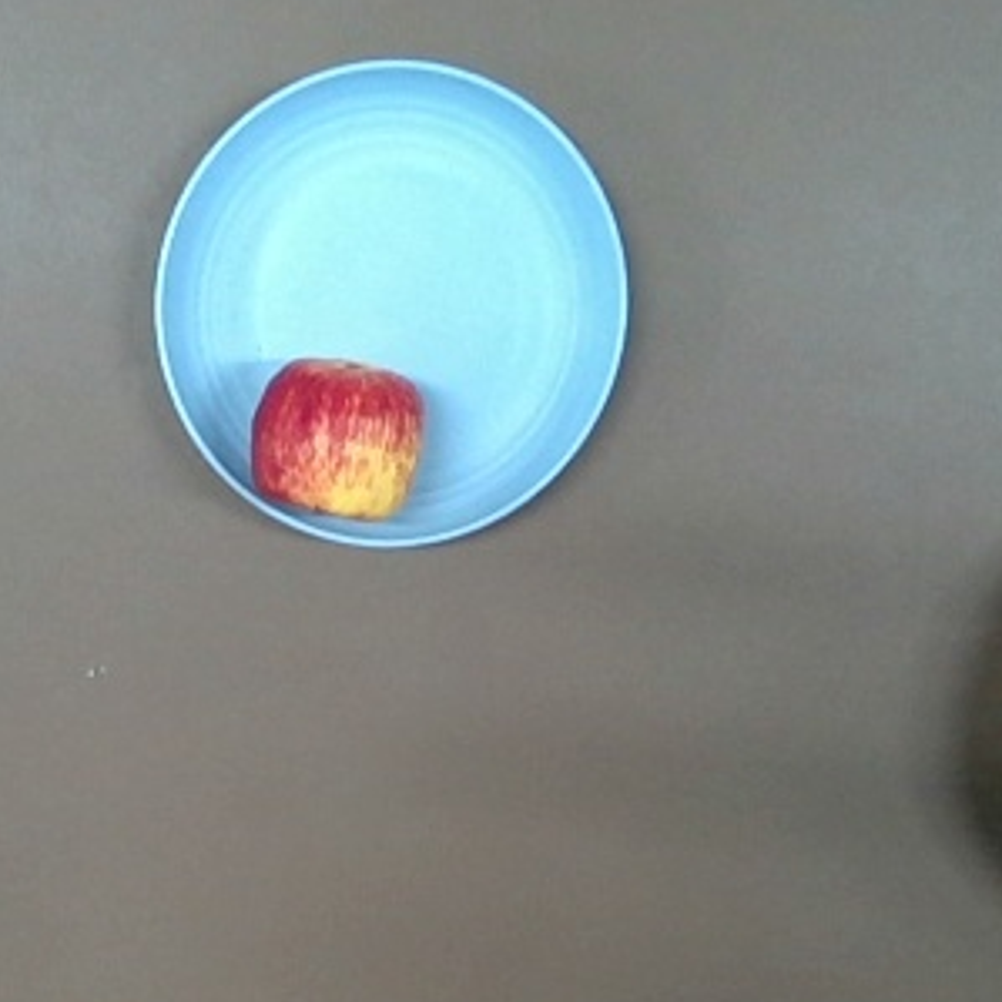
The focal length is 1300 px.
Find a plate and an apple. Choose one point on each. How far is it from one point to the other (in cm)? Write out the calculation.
Plate: at (400, 219), depth ≈ 55.5 cm
Apple: at (333, 437), depth ≈ 51.9 cm
Offset in the image plane ≈ 10.4 cm
Depth offset = 55.5 - 51.9 = 3.6 cm
Distance = √(offset in the image plane² + depth offset²) = √(10.4² + 3.6²) = 11.0 cm
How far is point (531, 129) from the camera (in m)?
0.53
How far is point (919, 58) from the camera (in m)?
0.54
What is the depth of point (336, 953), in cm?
64.9
